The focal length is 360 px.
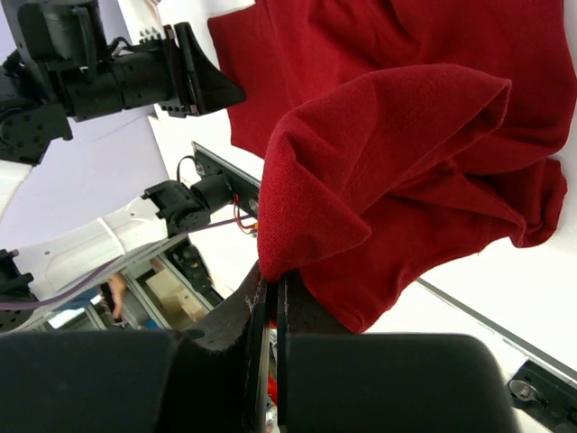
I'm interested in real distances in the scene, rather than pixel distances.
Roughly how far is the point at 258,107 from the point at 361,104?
1.134ft

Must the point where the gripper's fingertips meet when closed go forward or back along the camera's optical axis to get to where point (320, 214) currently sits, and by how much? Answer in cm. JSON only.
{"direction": "back", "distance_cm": 3.4}

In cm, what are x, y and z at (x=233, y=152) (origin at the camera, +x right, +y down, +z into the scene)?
(-9.4, -11.0, 58.4)

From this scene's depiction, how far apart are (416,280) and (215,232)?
558 mm

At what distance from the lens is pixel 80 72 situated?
335 mm

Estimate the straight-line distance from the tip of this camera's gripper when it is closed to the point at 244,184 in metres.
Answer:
0.466

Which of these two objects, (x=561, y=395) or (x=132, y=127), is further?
(x=132, y=127)

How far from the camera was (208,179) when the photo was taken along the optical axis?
632 millimetres

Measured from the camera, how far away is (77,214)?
782 millimetres

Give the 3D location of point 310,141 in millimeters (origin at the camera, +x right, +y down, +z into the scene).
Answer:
(7, -27, 123)

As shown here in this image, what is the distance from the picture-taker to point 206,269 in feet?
3.687

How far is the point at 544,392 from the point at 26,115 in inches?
22.13

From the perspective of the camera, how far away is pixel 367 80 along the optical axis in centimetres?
14.3

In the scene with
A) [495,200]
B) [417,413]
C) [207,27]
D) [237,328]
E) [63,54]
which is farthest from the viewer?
[207,27]

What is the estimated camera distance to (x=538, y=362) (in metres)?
0.346

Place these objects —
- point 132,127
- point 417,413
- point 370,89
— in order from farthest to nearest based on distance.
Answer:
point 132,127 > point 370,89 > point 417,413

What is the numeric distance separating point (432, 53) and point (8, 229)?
80.6cm

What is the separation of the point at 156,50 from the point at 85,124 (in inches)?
17.13

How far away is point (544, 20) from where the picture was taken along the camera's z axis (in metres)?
0.203

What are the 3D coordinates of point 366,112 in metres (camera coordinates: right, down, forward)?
(0.030, -0.042, 0.139)

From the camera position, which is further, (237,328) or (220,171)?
(220,171)

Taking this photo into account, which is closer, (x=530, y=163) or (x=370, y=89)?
(x=370, y=89)

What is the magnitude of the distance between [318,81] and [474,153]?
0.553 feet

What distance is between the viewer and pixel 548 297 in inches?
11.78

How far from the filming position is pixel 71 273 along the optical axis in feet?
1.558

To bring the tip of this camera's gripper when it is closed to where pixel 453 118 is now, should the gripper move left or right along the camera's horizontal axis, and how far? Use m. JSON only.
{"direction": "right", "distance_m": 0.074}

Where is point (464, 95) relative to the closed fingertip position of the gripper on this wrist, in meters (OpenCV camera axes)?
(0.079, -0.072, 0.001)
